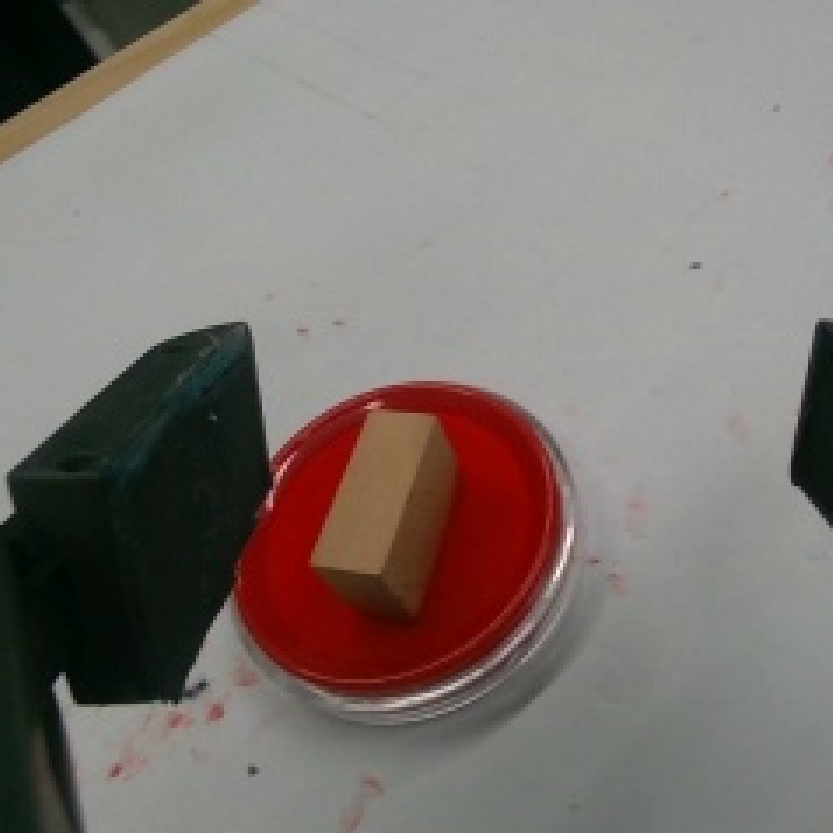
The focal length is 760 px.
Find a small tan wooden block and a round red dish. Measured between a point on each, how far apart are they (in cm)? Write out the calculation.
Small tan wooden block: at (376, 547), depth: about 14.0 cm
Round red dish: at (355, 656), depth: about 15.4 cm
Gap across the image: about 2.5 cm
Depth gap = 15.4 - 14.0 = 1.4 cm
Straight-line distance = sqrt(gap across the image^2 + depth gap^2) = sqrt(2.5^2 + 1.4^2) = 2.9 cm
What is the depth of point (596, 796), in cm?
14.0
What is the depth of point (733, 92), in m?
0.252
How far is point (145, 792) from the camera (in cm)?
16.0
